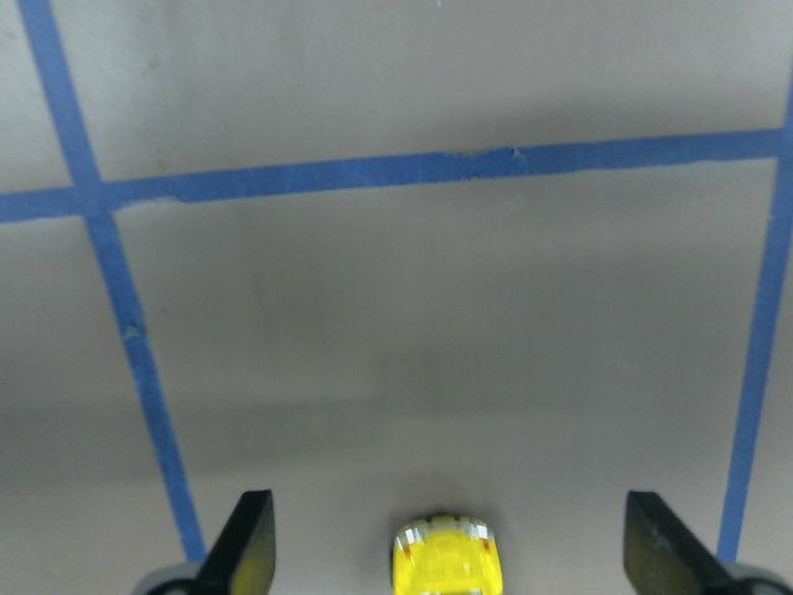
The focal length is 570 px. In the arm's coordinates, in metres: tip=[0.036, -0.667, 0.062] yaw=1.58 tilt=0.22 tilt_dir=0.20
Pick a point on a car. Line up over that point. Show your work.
Car: at (444, 554)
Where the gripper would land: (424, 386)
Gap right in the picture ≈ 0.005 m
Gap up in the picture ≈ -0.060 m
Picture right, in the arm's axes = (cos(yaw), sin(yaw)) = (cos(1.58), sin(1.58)) = (-0.009, 1.000)
Picture up, in the arm's axes = (-sin(yaw), cos(yaw)) = (-1.000, -0.009)
Move = gap right * picture right + gap up * picture up = 0.005 * (-0.009, 1.000) + (-0.060) * (-1.000, -0.009) = (0.060, 0.006) m
Goal = tip + move = (0.036, -0.667) + (0.060, 0.006) = (0.096, -0.661) m
Length of the move = sqrt(0.060^2 + 0.006^2) = 0.060 m
Lined up already (within 0.02 m)? 0.060 >= 0.02, so no
